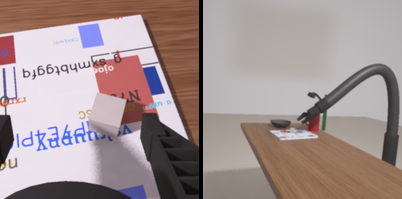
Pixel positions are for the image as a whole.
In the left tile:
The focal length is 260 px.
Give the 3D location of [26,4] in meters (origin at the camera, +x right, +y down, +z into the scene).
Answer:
(-0.086, -0.112, 0.305)

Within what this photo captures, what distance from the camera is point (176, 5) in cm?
31.2

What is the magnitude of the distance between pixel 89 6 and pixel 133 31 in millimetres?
68

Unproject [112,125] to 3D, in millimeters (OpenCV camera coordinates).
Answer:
(10, 20, 202)

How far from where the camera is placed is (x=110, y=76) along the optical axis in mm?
251

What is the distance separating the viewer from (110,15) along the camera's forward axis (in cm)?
30.2

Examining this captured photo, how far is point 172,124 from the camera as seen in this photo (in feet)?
0.76

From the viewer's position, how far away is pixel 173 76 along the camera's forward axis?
26.7 cm

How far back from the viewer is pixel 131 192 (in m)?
0.20

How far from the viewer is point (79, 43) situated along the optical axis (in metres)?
0.27

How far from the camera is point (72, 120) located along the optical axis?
229 mm

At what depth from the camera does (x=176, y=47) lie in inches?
11.18

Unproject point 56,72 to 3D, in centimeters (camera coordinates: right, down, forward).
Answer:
(-4.1, -2.6, 25.1)
